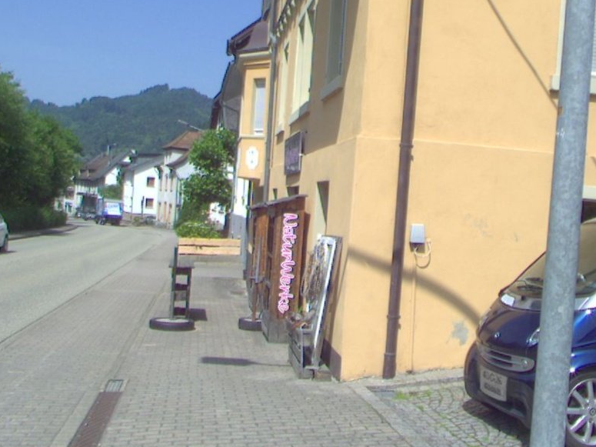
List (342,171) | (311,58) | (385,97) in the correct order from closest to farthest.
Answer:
(385,97)
(342,171)
(311,58)

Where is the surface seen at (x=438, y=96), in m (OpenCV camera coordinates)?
(1.42, -1.22, 7.51)

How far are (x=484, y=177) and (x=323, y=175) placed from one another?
2.32 metres

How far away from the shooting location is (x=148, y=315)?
11.9 m

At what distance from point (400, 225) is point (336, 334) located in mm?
1288

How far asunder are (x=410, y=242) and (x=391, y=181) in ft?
2.00

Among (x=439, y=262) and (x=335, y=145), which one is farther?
(x=335, y=145)

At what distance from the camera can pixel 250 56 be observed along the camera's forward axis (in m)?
19.0

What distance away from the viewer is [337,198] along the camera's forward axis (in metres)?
8.22

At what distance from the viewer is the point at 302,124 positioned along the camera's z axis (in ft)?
38.9

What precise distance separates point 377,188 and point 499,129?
1.39 metres

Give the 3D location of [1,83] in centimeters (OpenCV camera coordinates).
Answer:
(-1605, -733, 4138)

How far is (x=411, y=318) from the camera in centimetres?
750

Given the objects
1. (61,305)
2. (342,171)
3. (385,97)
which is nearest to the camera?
(385,97)

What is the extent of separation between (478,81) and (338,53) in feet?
8.41

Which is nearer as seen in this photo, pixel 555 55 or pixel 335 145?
pixel 555 55

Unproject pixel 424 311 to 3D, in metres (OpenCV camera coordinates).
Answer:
(1.28, 0.84, 7.53)

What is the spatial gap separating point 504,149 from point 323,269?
2.20m

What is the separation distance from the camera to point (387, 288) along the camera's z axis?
24.5ft

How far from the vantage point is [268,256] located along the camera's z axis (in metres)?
10.8

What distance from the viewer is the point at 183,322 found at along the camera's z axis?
1070 cm

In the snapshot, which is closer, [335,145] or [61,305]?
[335,145]

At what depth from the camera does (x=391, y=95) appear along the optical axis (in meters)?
7.43
